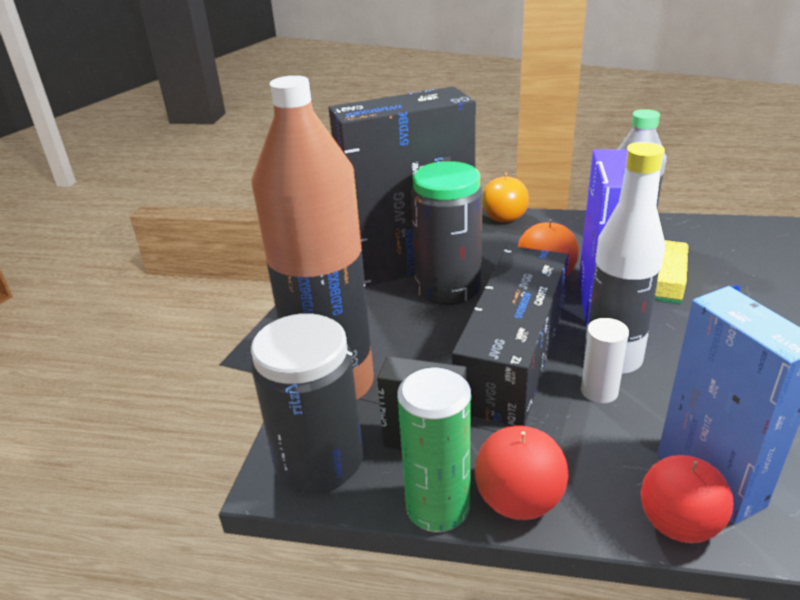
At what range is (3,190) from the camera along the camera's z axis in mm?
2967

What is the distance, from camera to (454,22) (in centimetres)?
435.4

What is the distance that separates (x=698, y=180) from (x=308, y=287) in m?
2.474

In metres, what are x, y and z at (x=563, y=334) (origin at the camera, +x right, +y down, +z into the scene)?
(0.182, 0.038, 0.756)

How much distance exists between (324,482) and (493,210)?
508mm

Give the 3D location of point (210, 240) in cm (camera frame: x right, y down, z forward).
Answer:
(-60.7, -19.1, 217.1)

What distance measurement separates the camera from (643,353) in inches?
27.51

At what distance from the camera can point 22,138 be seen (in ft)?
11.541

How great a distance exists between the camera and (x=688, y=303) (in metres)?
0.794

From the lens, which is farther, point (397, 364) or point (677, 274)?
point (677, 274)

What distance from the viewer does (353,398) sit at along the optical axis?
0.566 meters

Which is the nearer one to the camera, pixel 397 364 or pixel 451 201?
pixel 397 364

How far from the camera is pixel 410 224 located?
2.730ft

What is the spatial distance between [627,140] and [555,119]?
57.37 inches

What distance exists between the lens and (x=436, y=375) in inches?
19.95

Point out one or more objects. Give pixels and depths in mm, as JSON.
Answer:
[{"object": "box", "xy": [512, 333], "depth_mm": 641}, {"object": "bottle", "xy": [631, 254], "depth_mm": 620}]

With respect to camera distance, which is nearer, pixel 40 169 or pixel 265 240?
pixel 265 240

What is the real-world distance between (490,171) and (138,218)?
1426mm
